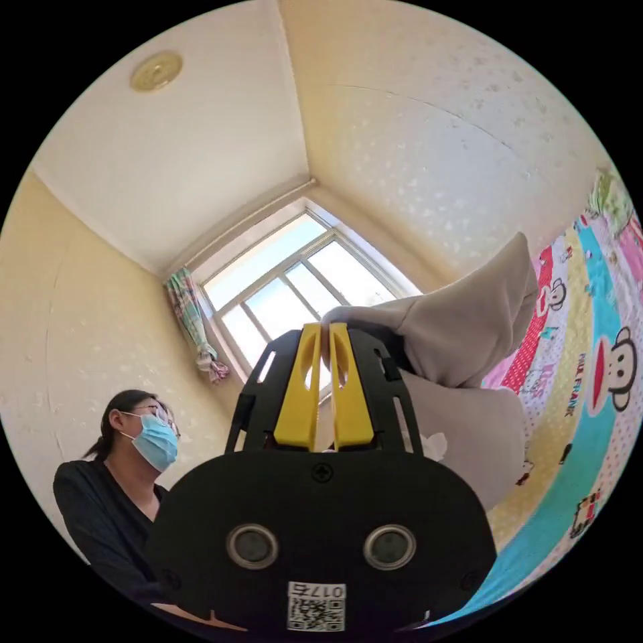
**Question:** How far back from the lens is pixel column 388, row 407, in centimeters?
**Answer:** Roughly 6.7 cm

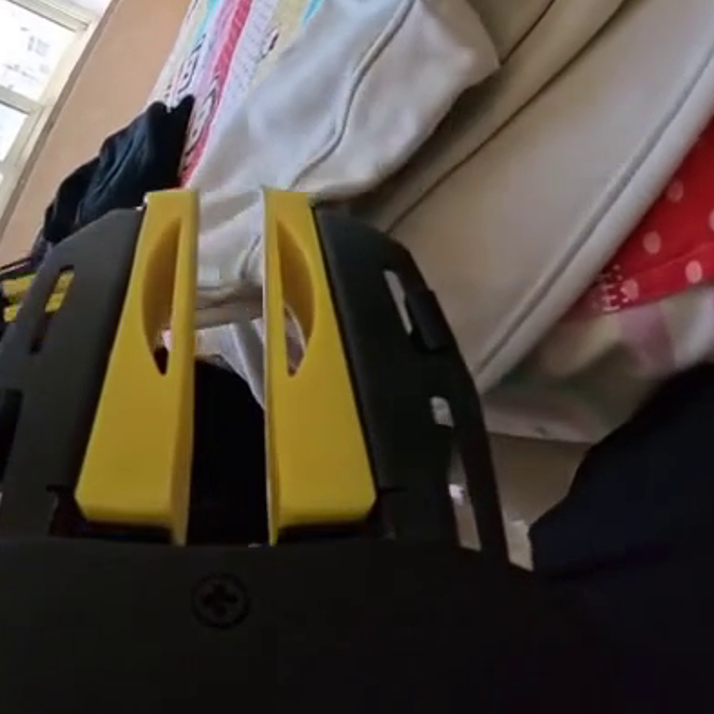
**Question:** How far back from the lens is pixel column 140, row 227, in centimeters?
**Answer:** Roughly 9.2 cm

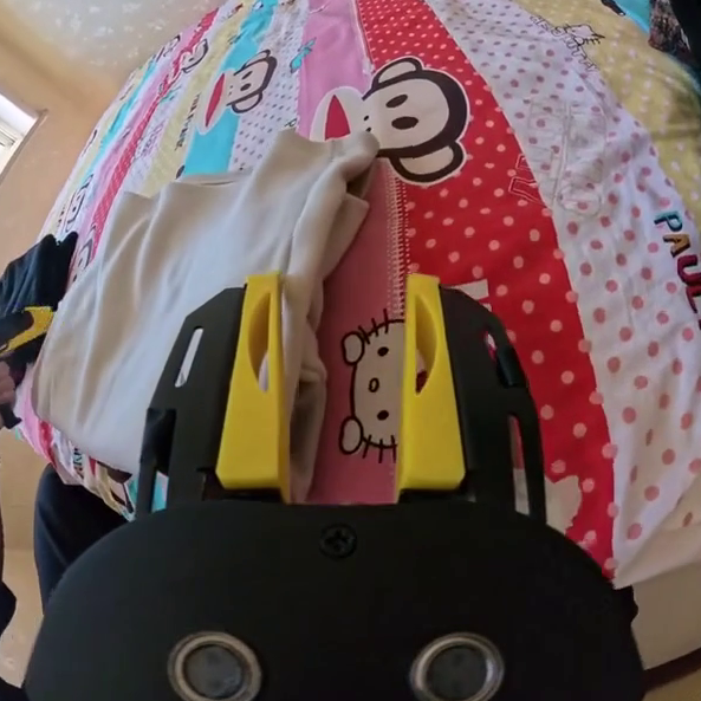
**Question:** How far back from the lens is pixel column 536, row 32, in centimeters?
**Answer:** Roughly 19.7 cm

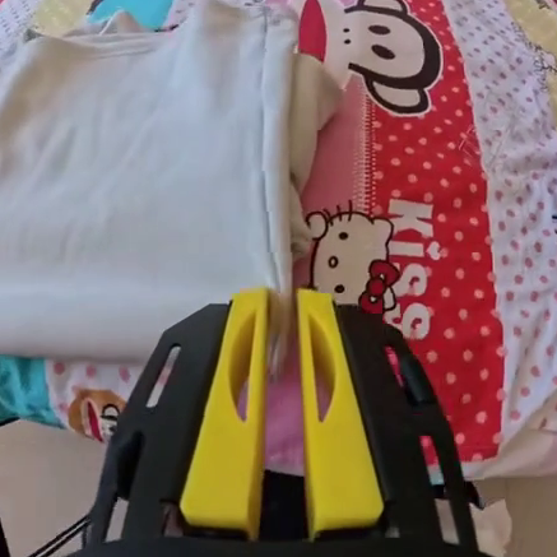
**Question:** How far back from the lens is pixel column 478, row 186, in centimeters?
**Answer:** Roughly 25.1 cm

